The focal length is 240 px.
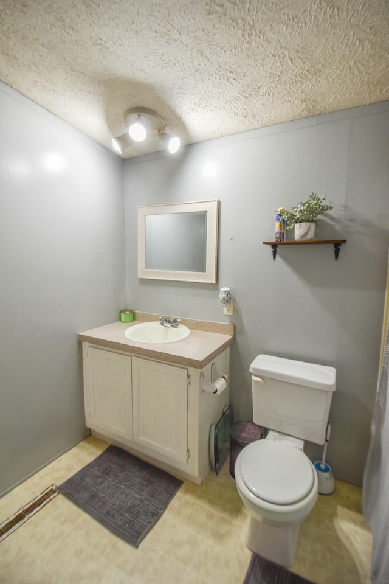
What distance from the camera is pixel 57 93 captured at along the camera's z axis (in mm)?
1351

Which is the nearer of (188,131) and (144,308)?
(188,131)

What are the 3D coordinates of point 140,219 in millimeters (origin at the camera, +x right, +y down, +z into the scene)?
(-481, -642, 2086)

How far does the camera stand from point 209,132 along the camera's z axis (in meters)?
1.68

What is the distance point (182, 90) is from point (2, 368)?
187cm

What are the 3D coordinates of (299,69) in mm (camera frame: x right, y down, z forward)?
(508, -1072, 1136)

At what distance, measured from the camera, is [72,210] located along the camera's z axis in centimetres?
171

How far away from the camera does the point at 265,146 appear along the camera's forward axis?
63.2 inches

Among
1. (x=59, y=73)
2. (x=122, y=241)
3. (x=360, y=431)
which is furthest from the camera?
(x=122, y=241)

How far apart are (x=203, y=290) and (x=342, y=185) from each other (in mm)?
1138

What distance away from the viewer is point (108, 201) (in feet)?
6.57

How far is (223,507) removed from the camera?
4.50 feet

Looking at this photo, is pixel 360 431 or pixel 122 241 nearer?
pixel 360 431

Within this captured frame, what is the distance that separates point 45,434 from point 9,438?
0.77ft

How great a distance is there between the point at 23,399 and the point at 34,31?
73.4 inches

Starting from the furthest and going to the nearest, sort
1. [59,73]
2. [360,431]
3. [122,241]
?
1. [122,241]
2. [360,431]
3. [59,73]

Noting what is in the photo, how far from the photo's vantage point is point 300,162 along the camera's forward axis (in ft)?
5.00

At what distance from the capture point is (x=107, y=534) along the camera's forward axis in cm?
121

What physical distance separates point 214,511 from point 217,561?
0.23 meters

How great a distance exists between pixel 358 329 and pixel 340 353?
0.60 ft

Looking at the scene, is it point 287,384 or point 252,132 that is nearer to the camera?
point 287,384

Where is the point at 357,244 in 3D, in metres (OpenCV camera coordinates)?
(0.97, -0.29, 1.41)

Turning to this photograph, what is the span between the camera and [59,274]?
1644mm
